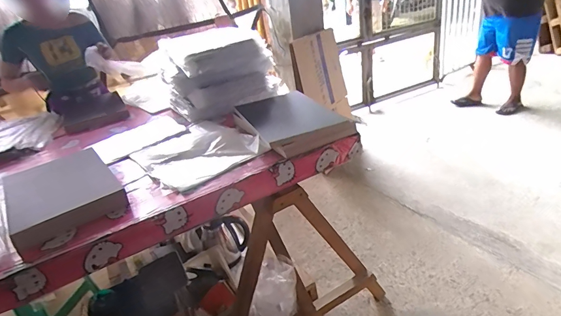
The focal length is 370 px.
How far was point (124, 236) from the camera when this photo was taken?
0.870 metres

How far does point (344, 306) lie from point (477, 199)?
1.130 m

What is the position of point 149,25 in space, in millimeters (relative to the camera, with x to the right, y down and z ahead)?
(-854, -861, 2397)

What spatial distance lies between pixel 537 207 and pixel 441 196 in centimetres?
49.1

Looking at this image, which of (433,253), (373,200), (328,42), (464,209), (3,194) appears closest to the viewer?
(3,194)

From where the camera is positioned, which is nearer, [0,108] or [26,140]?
[26,140]

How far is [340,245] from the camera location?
1.332 m

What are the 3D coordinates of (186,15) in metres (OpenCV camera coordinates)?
(-0.637, -0.967, 2.496)

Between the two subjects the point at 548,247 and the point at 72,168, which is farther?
the point at 548,247

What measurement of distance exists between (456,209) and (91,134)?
1.919 metres

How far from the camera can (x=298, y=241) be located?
2.132 metres

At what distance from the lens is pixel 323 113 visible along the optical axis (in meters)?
1.391

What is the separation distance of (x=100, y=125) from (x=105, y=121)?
0.030 metres

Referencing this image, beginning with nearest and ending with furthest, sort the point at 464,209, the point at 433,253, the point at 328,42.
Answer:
the point at 433,253 → the point at 464,209 → the point at 328,42

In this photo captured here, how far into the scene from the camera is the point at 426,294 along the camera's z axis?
1.620 metres

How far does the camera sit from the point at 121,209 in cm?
94.1

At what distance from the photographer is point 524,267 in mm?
1662

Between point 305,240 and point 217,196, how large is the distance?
1.222 m

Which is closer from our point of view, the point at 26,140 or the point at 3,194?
the point at 3,194

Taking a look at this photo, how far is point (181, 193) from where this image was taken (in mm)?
964

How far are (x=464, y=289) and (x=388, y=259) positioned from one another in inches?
14.23

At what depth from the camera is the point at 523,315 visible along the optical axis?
1.461m

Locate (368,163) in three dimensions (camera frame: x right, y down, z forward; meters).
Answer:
(0.623, 0.039, 2.626)
